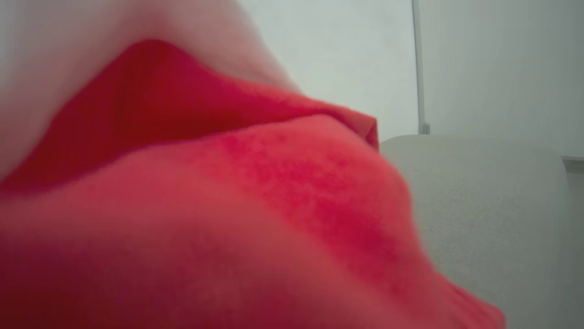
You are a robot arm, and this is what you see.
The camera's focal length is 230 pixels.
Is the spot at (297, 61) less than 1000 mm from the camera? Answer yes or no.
yes

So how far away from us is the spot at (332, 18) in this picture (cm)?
approximately 62.3 cm

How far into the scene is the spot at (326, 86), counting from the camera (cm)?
approximately 66.9 cm

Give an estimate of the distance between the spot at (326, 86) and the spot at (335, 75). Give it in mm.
approximately 44 mm

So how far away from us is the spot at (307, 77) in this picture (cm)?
approximately 61.8 cm

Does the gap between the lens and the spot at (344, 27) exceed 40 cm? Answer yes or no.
yes

